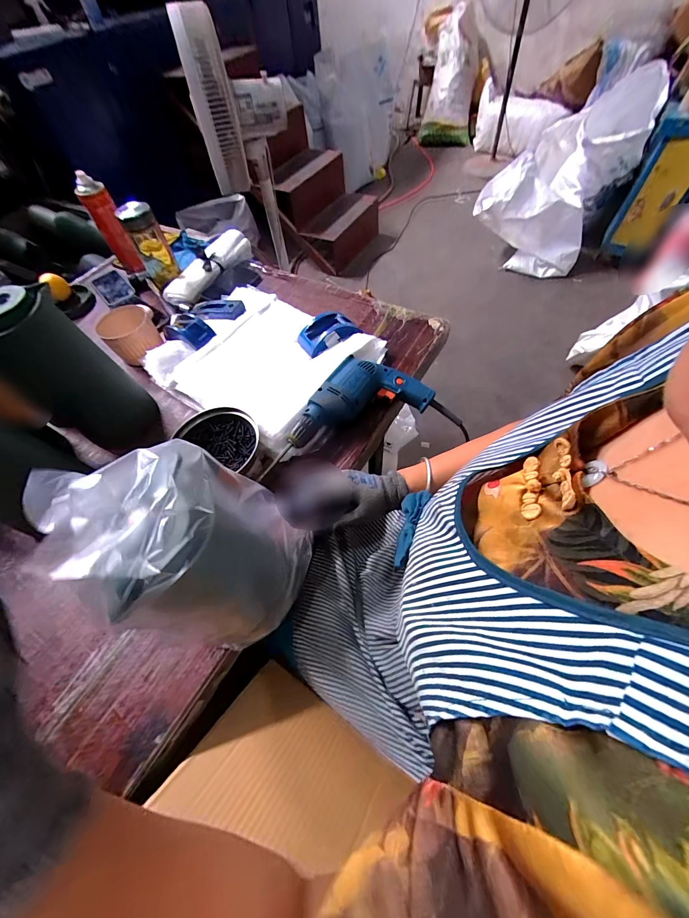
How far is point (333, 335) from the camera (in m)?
0.659
